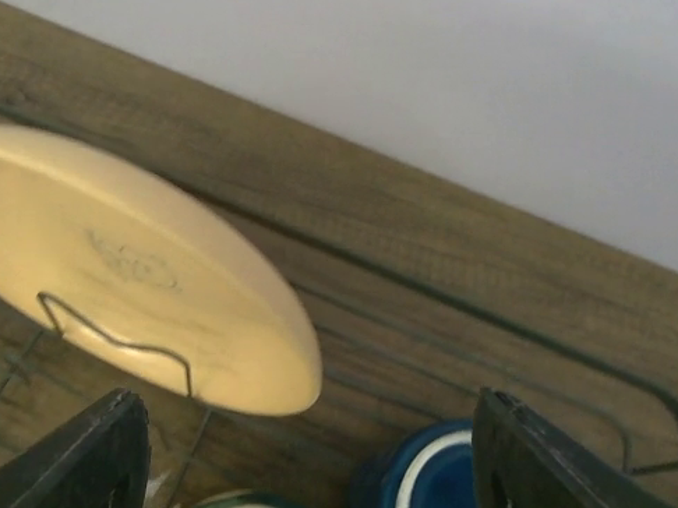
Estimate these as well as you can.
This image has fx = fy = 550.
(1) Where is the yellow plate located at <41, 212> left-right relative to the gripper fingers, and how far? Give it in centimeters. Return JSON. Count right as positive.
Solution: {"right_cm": -12.3}
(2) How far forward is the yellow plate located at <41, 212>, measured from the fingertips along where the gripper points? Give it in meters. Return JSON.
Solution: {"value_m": 0.153}
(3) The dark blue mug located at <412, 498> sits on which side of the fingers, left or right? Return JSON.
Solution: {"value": "right"}
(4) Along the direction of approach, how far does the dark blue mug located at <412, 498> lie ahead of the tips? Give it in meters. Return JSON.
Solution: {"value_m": 0.079}
